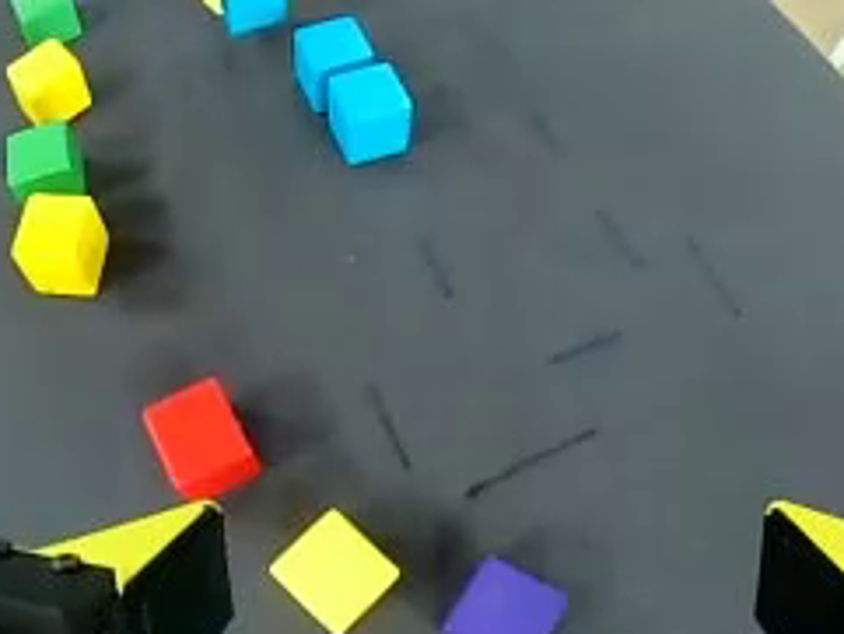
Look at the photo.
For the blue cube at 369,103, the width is 0.04 m.
